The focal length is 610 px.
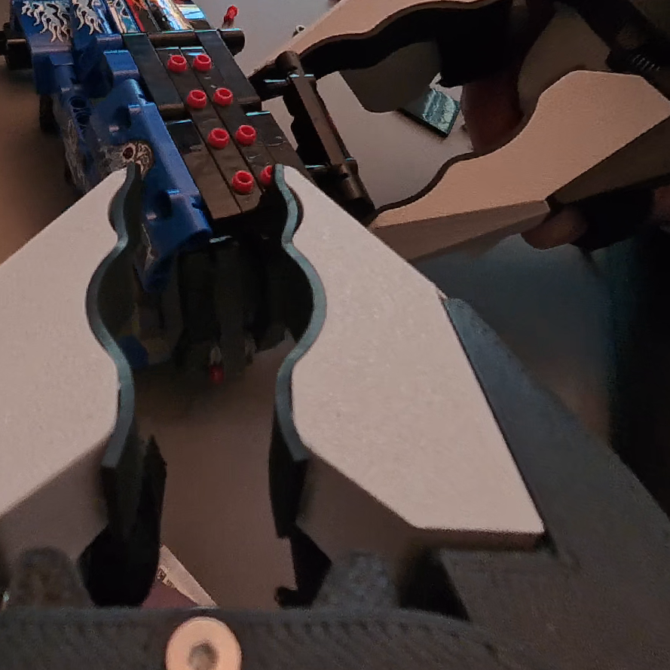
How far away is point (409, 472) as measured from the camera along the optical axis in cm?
7.5

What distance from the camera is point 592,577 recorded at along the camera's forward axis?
69 mm

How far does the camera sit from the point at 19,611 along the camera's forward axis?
5.3 centimetres

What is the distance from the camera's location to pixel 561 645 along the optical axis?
0.06 meters

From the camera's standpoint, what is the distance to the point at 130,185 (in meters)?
0.12

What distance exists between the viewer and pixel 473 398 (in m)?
0.09

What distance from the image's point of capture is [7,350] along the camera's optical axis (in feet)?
0.26

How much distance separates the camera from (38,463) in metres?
0.07

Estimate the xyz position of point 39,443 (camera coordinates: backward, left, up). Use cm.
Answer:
(-6.8, 3.5, -1.3)

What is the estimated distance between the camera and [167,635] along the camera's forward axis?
0.05 meters
